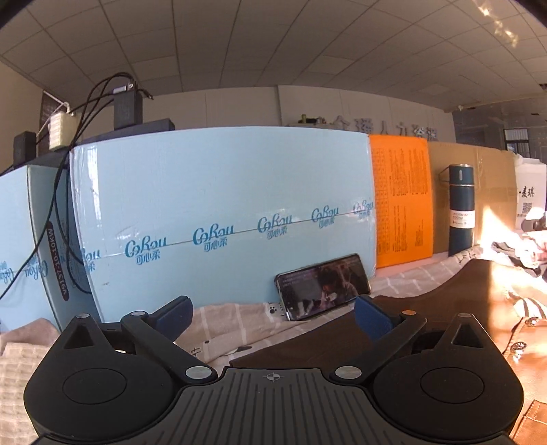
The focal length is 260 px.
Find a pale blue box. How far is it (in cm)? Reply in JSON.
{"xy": [222, 219], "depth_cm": 31.3}
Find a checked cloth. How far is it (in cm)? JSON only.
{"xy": [236, 325], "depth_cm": 30.3}
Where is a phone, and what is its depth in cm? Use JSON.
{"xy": [323, 287], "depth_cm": 36.2}
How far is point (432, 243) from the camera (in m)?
0.512
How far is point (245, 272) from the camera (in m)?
0.332
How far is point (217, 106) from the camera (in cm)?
349.7
